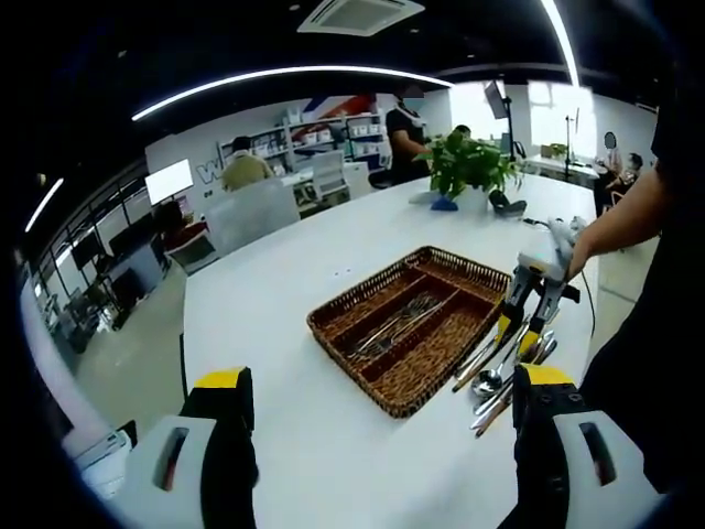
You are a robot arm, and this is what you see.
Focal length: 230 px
Operator: Please report the distance between the lens and point [242, 314]. In millimeters, please.
Robot: 526 mm.
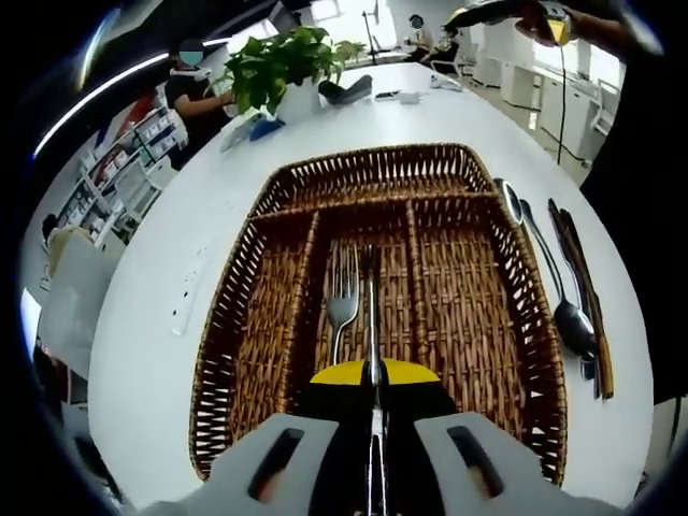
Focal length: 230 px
Operator: Please report the distance between the lens and point [175, 215]. In millimeters, please.
Robot: 404 mm.
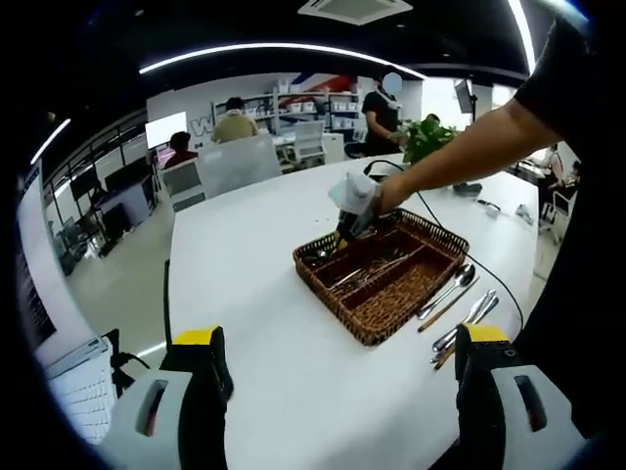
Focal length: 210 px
Operator: Please report the distance between the lens and point [251, 127]. In millimeters, please.
Robot: 1901 mm.
